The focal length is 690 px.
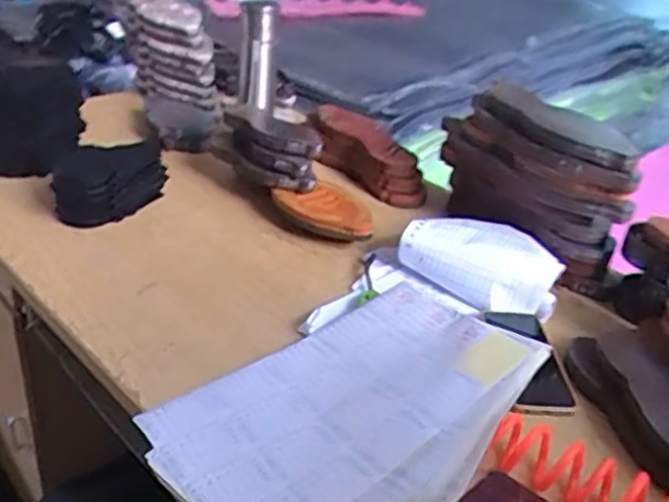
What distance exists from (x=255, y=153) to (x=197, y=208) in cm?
12.0

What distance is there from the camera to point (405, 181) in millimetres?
1110

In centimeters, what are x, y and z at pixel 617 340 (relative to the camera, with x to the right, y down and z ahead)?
(33.6, 10.6, 81.6)

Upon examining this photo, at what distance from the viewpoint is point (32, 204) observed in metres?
0.980

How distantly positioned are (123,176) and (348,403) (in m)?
0.488

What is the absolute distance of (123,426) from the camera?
822 mm

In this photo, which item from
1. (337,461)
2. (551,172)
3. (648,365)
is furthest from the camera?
(551,172)

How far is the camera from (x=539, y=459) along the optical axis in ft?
2.148

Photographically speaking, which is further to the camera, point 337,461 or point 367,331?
point 367,331

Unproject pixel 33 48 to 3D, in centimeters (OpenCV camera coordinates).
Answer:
(-102.5, -69.2, 234.7)

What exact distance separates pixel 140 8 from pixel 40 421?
74.1 centimetres

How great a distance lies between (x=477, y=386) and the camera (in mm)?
666

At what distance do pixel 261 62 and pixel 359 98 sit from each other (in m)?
1.061

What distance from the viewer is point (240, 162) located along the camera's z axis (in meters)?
1.032

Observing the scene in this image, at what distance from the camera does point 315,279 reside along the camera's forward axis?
89.1cm

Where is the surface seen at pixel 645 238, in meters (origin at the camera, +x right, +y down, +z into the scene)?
(0.418, -0.017, 0.925)

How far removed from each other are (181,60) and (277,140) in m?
0.321

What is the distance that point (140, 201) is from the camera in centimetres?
97.3

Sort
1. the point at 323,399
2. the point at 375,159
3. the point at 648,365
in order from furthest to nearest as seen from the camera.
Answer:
the point at 375,159
the point at 648,365
the point at 323,399

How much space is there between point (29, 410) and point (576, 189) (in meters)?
0.893

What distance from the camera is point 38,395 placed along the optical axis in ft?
3.538

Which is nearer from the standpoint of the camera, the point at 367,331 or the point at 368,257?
the point at 367,331
